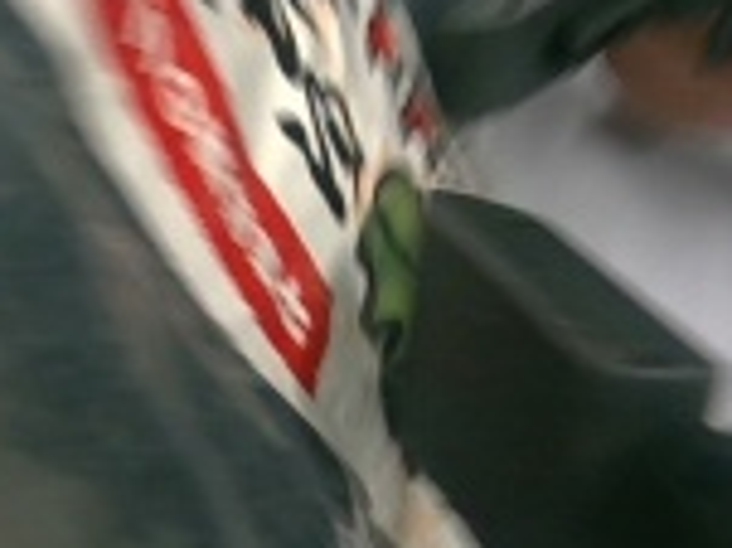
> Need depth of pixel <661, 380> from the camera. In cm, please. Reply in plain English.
Pixel <661, 380> appears at a camera distance of 8.4 centimeters.
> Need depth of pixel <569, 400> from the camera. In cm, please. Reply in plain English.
Pixel <569, 400> appears at a camera distance of 8.5 centimeters.
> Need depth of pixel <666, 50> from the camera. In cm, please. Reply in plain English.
Pixel <666, 50> appears at a camera distance of 26.0 centimeters.
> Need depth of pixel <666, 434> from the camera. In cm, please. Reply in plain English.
Pixel <666, 434> appears at a camera distance of 8.6 centimeters.
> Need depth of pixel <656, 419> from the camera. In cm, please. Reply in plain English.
Pixel <656, 419> appears at a camera distance of 8.5 centimeters.
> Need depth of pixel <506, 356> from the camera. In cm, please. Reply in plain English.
Pixel <506, 356> appears at a camera distance of 9.3 centimeters.
